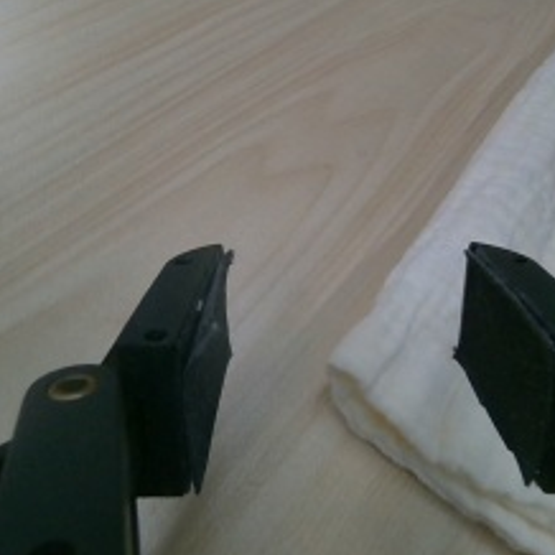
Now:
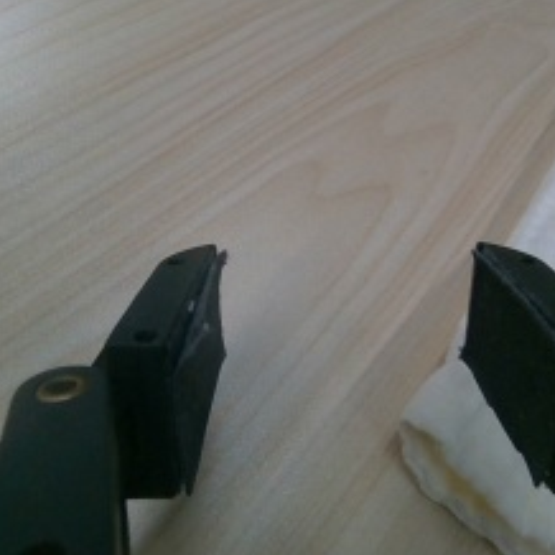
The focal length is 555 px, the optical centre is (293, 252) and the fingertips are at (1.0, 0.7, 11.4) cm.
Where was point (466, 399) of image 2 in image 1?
[386, 343]
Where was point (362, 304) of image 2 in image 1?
[301, 270]
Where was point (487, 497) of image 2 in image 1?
[400, 428]
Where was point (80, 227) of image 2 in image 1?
[41, 206]
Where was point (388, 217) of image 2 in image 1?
[328, 193]
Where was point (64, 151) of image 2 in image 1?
[28, 139]
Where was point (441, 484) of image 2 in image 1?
[366, 422]
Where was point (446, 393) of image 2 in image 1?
[368, 338]
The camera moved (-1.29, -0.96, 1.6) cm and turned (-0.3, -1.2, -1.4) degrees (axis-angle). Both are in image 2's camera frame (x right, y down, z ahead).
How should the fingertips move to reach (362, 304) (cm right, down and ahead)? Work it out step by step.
In image 1: (301, 270)
Lens distortion: small
Corrected for the turn = (301, 270) rotated by (0.3, 1.2, 1.4) degrees = (312, 267)
Parallax in x = 312 - 362 = -50 px
Pixels from centre = 312 - 293 = 19 px
Depth = (focal length * move right - pixels from centre * move ahead) / parallax = (555 * (-1.29) - 19 * 1.6) / (-50) = (-715.95 - 30.4) / (-50) = -746.35 / (-50) = 14.9 cm
Right of the camera = (x - centre x) * depth / focal length = (362 - 293) * 14.9 / 555 = 1.9 cm
Down from the camera = (y - centre y) * depth / focal length = (304 - 252) * 14.9 / 555 = 1.4 cm
From the fingertips = (right, down, depth) - fingertips = (1.9, 1.4, 14.9) - (1.0, 0.7, 11.4) = (0.9, 0.7, 3.5) cm
Is that point where the fingertips would close? no
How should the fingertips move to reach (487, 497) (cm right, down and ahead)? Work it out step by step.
In image 1: (400, 428)
Lens distortion: small
Corrected for the turn = (400, 428) rotated by (0.3, 1.2, 1.4) degrees = (408, 428)
Parallax in x = 408 - 487 = -79 px
Pixels from centre = 408 - 293 = 115 px
Depth = (focal length * move right - pixels from centre * move ahead) / parallax = (555 * (-1.29) - 115 * 1.6) / (-79) = (-715.95 - 184) / (-79) = -899.95 / (-79) = 11.4 cm
Right of the camera = (x - centre x) * depth / focal length = (487 - 293) * 11.4 / 555 = 4.0 cm
Down from the camera = (y - centre y) * depth / focal length = (497 - 252) * 11.4 / 555 = 5.0 cm
From the fingertips = (right, down, depth) - fingertips = (4.0, 5.0, 11.4) - (1.0, 0.7, 11.4) = (3.0, 4.3, 0.0) cm
Is that point where the fingertips would close? no
